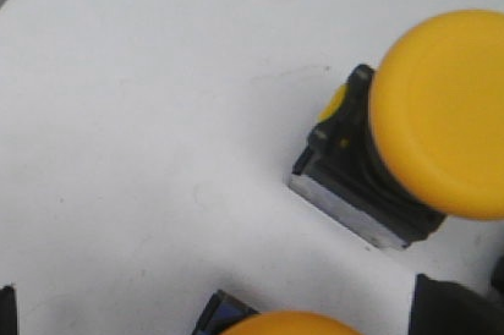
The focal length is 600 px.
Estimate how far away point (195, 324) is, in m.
0.171
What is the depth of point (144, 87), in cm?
18.1
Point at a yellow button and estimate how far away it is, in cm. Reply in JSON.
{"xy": [480, 109], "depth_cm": 10.7}
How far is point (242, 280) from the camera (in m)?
0.174
